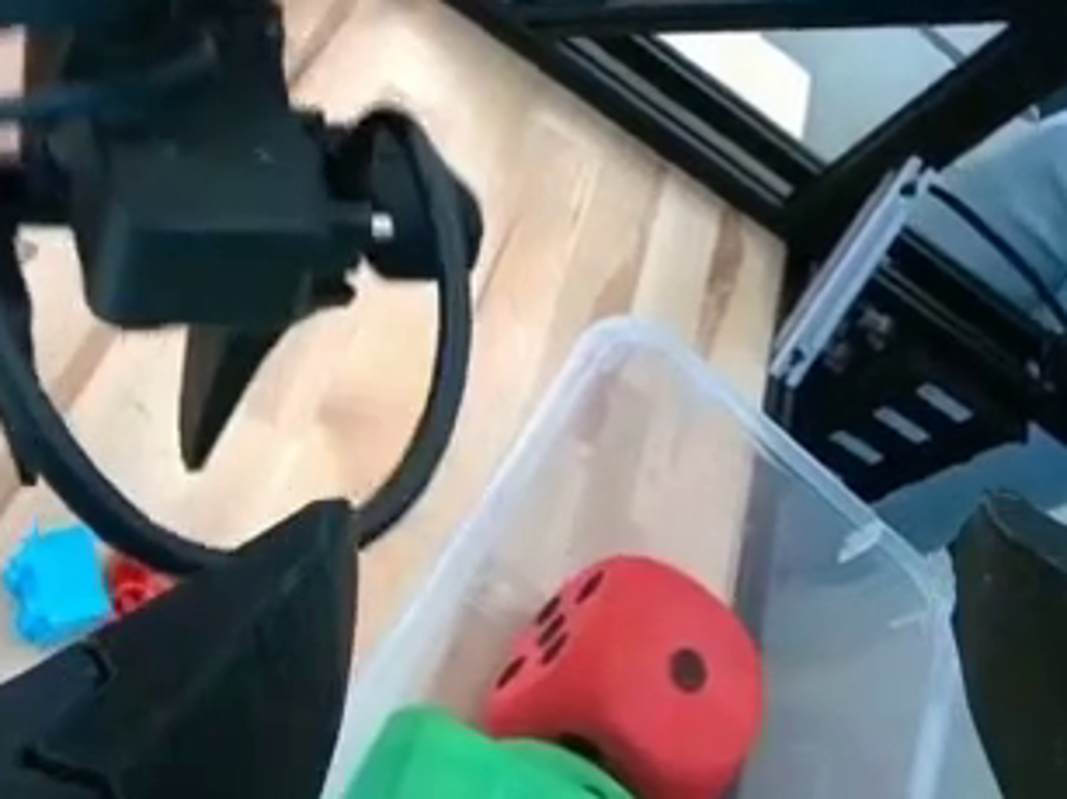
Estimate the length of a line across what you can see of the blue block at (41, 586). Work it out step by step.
True size ≈ 3.4 cm
Endpoints: (5, 592), (105, 577)
Size in pixels = sqrt((105 - 5)^2 + (592 - 577)^2) = 101 px
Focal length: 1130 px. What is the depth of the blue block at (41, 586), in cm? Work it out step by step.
Depth = focal length * true size / size in pixels = 1130 * 3.4 / 101 = 38.0 cm
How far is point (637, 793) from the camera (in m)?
0.41
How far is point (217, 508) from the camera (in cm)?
44.3
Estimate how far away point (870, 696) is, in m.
0.42
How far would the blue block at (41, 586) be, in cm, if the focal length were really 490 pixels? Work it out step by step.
Depth = focal length * true size / size in pixels = 490 * 3.4 / 101 = 16.5 cm
